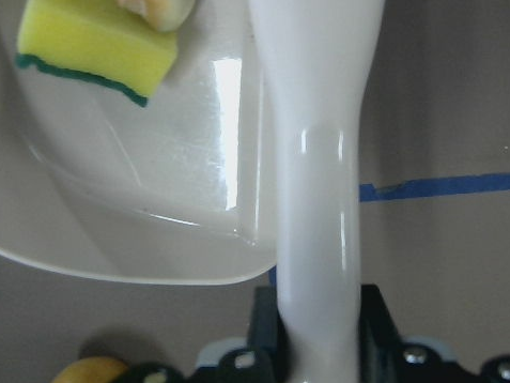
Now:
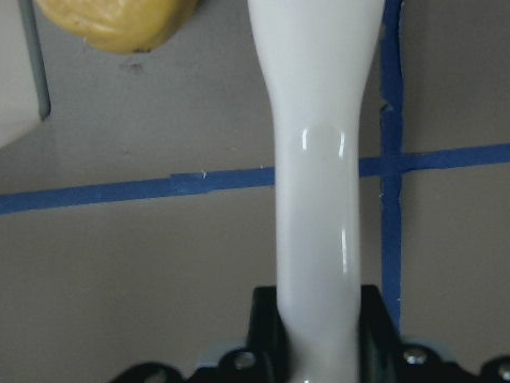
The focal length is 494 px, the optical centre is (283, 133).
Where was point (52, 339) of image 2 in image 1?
out of view
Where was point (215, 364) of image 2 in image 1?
on the gripper
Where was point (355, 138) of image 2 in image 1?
moved
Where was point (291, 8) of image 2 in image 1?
moved
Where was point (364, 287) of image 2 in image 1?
on the gripper
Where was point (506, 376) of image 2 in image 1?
on the gripper
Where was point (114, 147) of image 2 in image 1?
out of view
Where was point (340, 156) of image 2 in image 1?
moved
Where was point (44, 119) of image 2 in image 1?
out of view
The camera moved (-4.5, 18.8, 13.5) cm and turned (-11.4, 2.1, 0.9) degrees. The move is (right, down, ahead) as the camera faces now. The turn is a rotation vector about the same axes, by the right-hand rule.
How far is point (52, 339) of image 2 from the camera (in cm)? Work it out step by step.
In image 1: out of view, so can't triangulate
Depth ≈ 26.9 cm
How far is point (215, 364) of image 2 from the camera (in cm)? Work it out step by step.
In image 1: it moves with the camera, so can't triangulate
Depth ≈ 11.2 cm
